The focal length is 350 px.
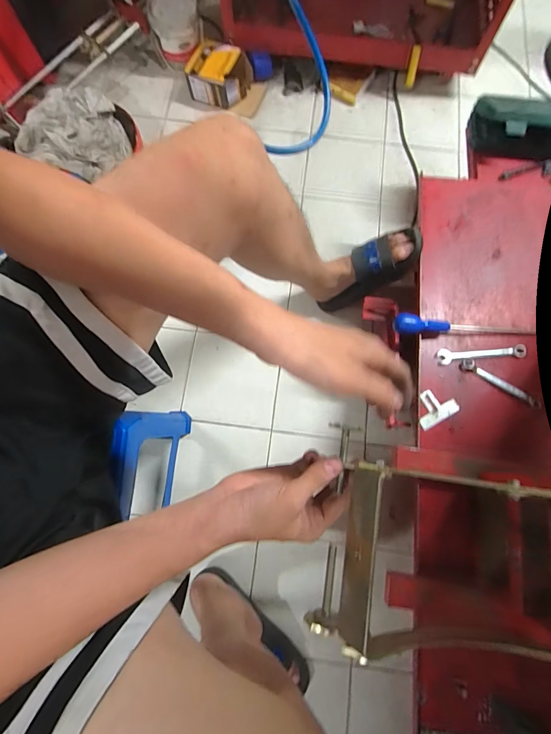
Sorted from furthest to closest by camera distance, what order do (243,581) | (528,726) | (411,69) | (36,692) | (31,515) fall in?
(411,69), (243,581), (528,726), (31,515), (36,692)

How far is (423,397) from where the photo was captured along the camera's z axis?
57.2 centimetres

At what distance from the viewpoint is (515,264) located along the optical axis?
616 mm

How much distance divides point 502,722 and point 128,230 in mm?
719

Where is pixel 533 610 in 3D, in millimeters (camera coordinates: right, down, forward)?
(303, 286, 405)

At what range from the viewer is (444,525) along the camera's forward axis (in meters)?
0.518

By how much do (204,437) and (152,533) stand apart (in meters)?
0.451

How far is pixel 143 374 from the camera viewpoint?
16.65 inches

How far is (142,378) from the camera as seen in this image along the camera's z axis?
1.406 ft

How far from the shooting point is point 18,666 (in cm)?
24.8

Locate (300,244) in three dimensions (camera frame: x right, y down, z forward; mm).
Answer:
(38, -187, 526)

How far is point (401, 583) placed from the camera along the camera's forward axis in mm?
475

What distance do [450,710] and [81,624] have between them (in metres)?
0.496

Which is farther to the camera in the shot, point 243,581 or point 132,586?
point 243,581

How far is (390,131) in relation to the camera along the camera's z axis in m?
0.915

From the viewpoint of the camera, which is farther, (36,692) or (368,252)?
(368,252)

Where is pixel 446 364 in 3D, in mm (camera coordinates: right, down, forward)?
(287, -3, 581)

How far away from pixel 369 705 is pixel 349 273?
0.830 m

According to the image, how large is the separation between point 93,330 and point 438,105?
106.3 cm

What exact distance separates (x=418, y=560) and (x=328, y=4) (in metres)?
1.303

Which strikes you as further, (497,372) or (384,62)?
(384,62)

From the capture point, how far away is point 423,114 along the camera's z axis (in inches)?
36.06

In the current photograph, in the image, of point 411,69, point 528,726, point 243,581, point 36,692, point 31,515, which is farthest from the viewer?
point 411,69
